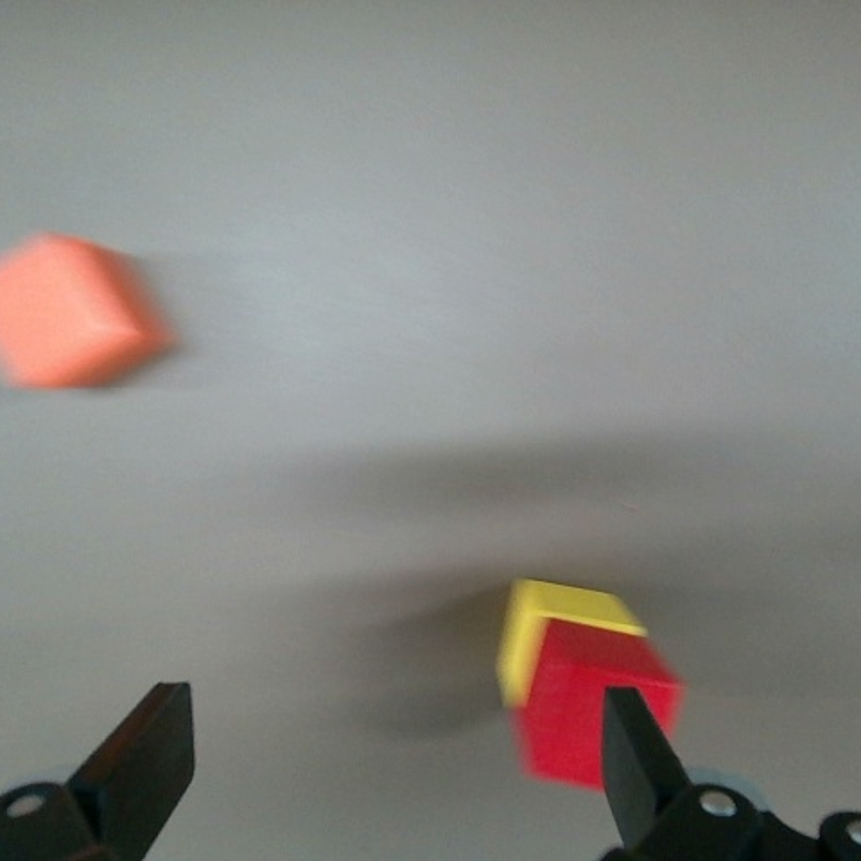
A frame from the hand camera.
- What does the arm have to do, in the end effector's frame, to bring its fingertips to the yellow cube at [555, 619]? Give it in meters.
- 0.06 m to the right, 0.04 m down, 0.16 m forward
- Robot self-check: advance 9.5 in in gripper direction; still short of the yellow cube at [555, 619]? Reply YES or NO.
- NO
